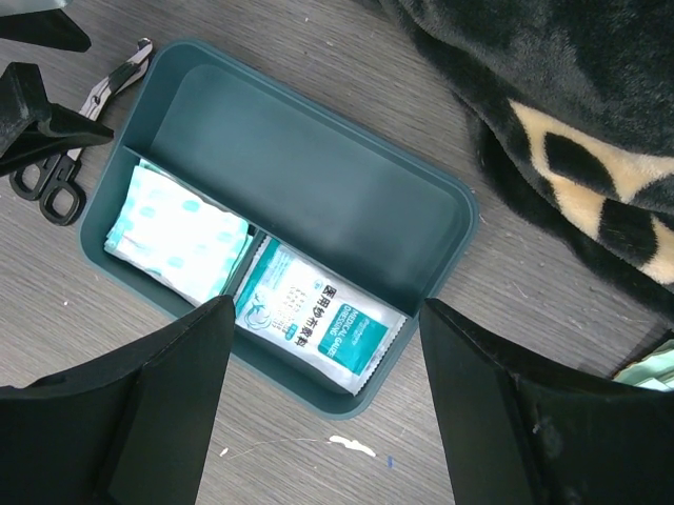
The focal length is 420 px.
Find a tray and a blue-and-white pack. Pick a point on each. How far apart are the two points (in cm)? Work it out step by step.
Tray: pixel (384, 220), depth ≈ 25.6 cm
Blue-and-white pack: pixel (291, 304), depth ≈ 26.0 cm
Difference across the image ≈ 7.8 cm
Depth difference = 26.0 − 25.6 = 0.4 cm
Straight-line distance = √(difference across the image² + depth difference²) = √(7.8² + 0.4²) = 7.8 cm
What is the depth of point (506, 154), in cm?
22.4
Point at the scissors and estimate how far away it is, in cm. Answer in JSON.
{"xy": [59, 168], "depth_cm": 29.0}
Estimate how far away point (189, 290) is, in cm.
27.2
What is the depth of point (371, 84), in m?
0.253
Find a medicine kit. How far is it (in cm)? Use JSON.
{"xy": [344, 230], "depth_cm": 26.1}
